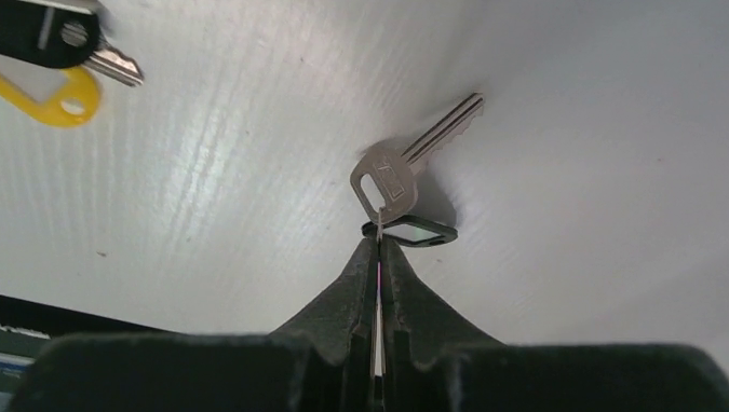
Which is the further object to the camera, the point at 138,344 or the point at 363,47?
the point at 363,47

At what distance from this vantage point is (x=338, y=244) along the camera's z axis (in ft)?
0.674

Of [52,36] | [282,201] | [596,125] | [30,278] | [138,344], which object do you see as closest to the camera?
[138,344]

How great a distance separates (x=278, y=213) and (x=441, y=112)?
0.265 ft

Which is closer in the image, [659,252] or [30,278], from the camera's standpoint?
[659,252]

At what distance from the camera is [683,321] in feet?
0.802

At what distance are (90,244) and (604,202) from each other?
22.1 cm

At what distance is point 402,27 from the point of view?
4.92 inches

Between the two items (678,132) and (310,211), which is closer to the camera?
(678,132)

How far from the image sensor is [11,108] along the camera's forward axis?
155mm

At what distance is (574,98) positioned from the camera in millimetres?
139

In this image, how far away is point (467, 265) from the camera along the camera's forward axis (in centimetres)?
21.3

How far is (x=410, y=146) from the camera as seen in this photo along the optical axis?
0.519 feet

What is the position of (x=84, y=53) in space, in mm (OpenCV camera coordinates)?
(-76, -42, 128)

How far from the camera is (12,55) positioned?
122mm

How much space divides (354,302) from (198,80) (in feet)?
0.299

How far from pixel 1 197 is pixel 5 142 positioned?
0.122 ft

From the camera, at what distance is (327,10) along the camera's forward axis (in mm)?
123

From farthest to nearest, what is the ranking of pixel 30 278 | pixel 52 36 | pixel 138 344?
pixel 30 278 > pixel 52 36 > pixel 138 344

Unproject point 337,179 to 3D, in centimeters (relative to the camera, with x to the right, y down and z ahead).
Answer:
(-1.0, -1.0, 17.3)

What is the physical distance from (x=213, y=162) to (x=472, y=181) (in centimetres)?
9.5

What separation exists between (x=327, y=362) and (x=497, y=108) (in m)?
0.122

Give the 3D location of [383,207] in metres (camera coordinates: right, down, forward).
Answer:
(0.007, 0.000, 0.163)
